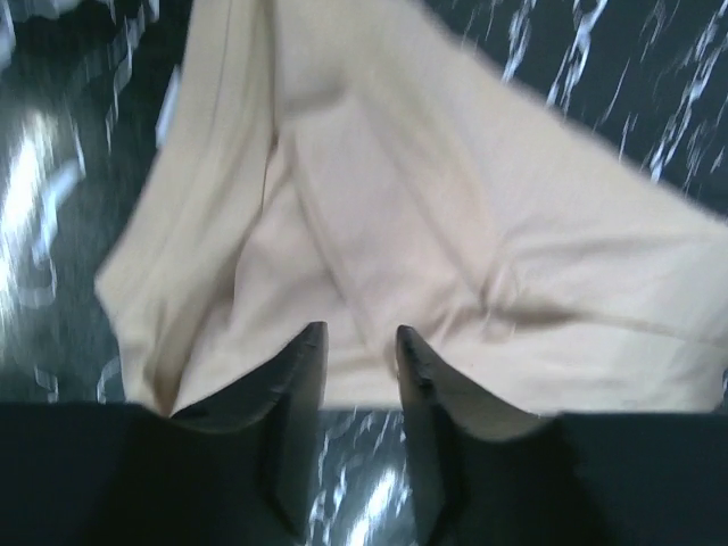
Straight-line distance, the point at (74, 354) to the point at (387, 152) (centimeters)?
19.7 cm
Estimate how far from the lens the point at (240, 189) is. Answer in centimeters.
22.6 cm
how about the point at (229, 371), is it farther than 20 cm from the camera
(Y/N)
Y
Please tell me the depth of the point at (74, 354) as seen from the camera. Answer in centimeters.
22.4 cm
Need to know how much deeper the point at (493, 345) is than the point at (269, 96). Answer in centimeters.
13.3 cm
